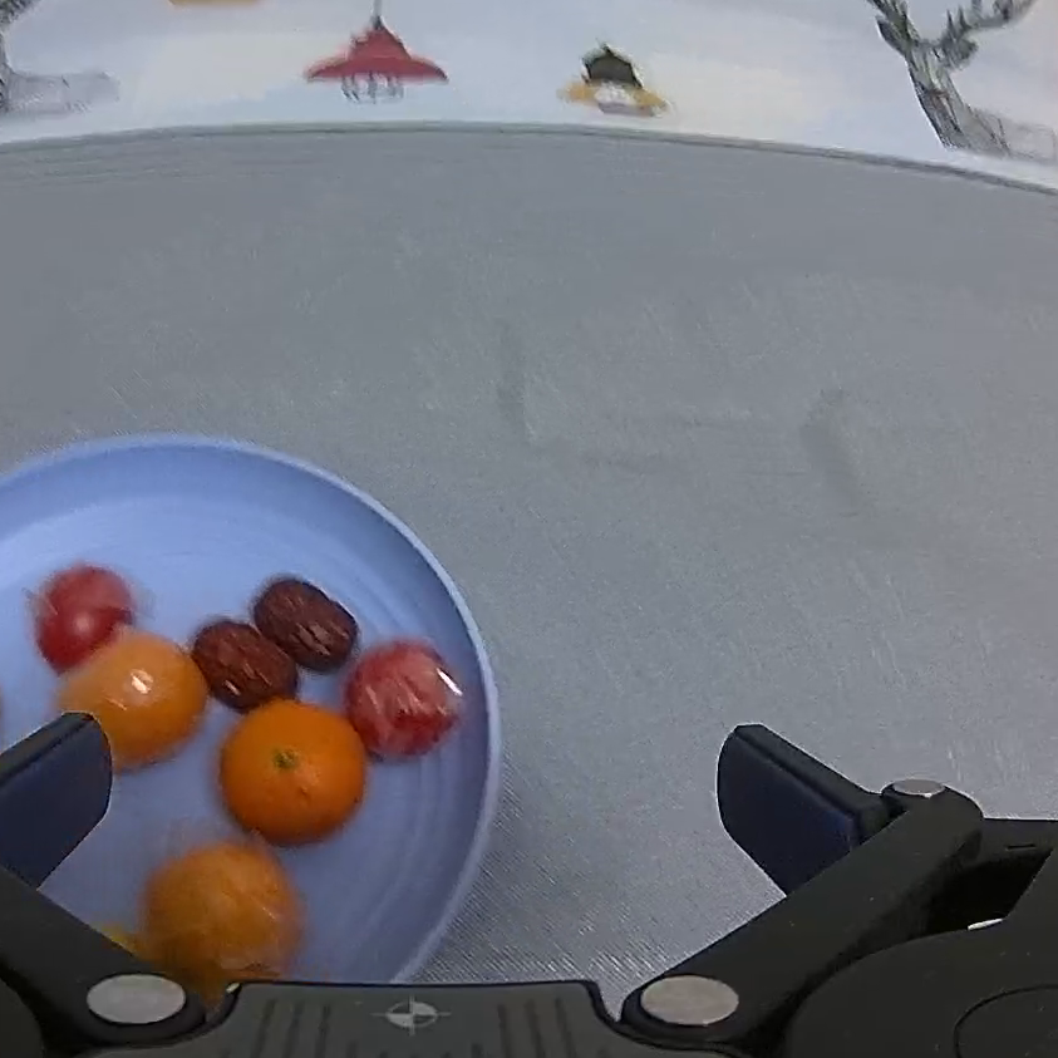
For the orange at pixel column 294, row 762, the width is 36 mm.
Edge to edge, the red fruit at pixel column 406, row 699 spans 27 mm.
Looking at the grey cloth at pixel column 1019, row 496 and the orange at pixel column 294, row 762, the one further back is the grey cloth.
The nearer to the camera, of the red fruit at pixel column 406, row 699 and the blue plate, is the red fruit.
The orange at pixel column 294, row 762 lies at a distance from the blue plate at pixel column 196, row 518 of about 100 mm.
